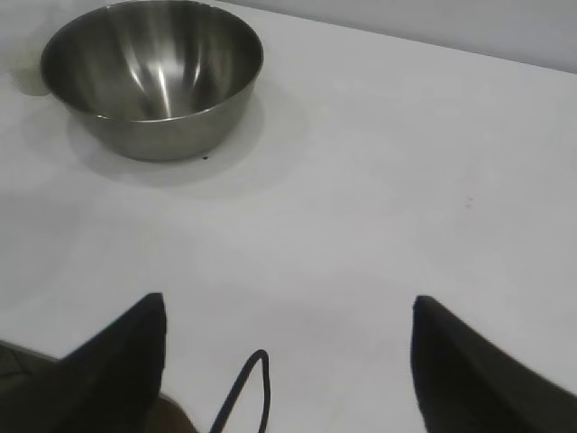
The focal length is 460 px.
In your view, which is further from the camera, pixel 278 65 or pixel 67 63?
pixel 278 65

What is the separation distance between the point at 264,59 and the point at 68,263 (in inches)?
13.88

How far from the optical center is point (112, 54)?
20.00 inches

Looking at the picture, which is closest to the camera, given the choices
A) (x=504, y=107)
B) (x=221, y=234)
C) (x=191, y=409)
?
(x=191, y=409)

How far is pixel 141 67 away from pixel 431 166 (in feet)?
1.114

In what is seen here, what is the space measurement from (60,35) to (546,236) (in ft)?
1.640

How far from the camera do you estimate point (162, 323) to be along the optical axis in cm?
11.8

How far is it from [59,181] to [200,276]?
0.579ft

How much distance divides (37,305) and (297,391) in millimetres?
208

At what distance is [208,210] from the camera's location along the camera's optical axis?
42.8cm

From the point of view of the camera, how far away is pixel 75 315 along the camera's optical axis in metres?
0.355

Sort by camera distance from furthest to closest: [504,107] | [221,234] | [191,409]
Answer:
1. [504,107]
2. [221,234]
3. [191,409]

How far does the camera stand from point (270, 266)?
391 mm

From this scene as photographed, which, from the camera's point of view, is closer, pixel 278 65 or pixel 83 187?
pixel 83 187

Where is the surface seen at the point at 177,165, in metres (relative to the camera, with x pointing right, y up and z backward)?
(-0.114, 0.041, -0.464)

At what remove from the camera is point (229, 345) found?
34.4 centimetres

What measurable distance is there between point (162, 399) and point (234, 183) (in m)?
0.206

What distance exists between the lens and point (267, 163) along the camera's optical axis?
47.2cm

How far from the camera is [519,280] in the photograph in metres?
0.394

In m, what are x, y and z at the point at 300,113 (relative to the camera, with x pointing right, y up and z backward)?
(0.011, 0.107, -0.528)

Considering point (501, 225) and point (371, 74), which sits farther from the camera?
point (371, 74)

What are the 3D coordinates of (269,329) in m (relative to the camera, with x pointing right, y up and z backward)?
(-0.017, -0.094, -0.354)

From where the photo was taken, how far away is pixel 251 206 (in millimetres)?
434
